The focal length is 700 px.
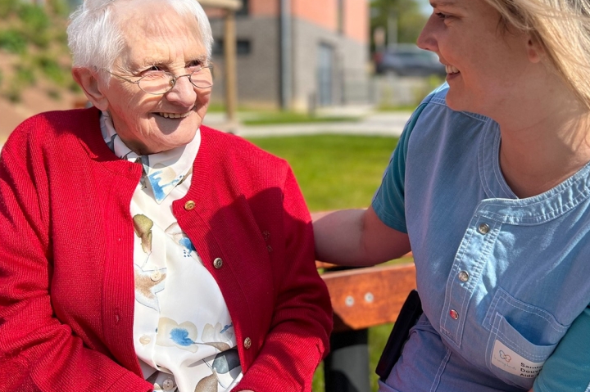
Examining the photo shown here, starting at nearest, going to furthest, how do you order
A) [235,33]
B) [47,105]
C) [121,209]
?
1. [121,209]
2. [47,105]
3. [235,33]

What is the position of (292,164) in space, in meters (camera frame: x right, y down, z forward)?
(-0.02, -0.40, 8.80)

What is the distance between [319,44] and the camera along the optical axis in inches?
957

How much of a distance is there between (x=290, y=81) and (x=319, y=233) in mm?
19753

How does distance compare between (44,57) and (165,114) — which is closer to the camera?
(165,114)

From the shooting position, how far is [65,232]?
1.77 meters

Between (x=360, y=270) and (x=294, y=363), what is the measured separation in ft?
2.01

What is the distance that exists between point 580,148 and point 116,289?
1150mm

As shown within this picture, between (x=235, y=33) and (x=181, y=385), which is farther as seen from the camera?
(x=235, y=33)

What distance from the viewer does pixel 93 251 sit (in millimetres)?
1777

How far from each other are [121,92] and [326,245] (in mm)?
771

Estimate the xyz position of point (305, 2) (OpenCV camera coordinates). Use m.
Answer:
(0.33, -6.18, 22.06)

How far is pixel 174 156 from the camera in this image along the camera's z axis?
194 cm

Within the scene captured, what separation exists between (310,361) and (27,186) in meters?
0.86

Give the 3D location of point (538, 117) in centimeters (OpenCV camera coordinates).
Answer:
(53, -17, 147)

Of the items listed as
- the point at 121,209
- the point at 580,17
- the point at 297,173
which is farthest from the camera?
the point at 297,173

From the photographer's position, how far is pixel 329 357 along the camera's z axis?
2456 mm

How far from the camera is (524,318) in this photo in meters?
1.50

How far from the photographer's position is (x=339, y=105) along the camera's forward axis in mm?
26572

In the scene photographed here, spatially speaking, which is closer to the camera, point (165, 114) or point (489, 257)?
point (489, 257)

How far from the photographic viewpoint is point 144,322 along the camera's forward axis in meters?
1.83

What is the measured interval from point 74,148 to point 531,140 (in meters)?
1.16

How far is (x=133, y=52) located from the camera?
180cm
